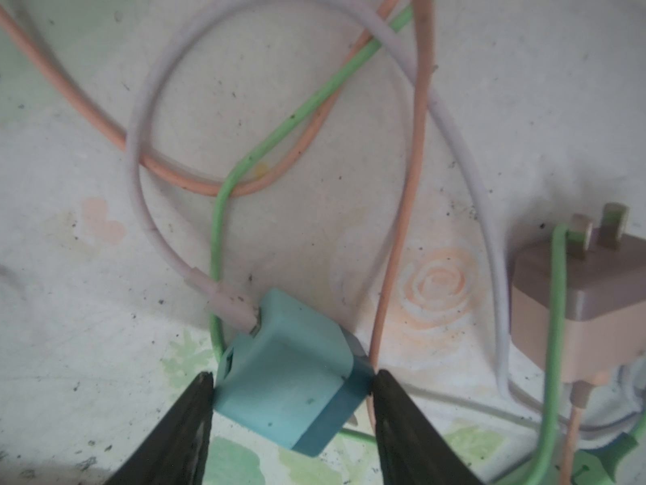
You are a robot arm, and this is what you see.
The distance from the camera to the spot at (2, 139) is 7.6 cm.
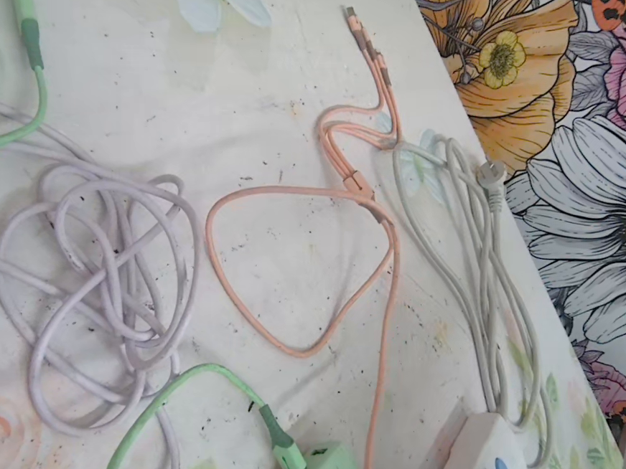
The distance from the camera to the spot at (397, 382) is 35.2 cm.
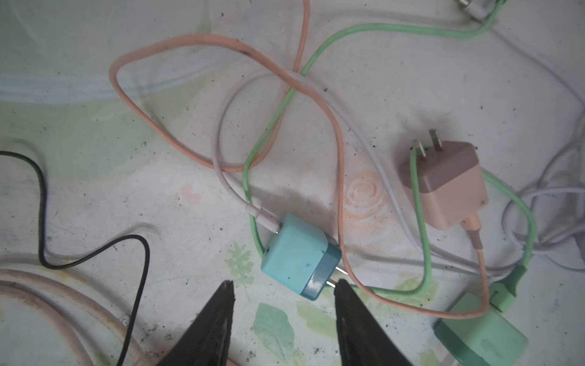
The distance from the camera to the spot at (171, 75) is 15.1 cm.
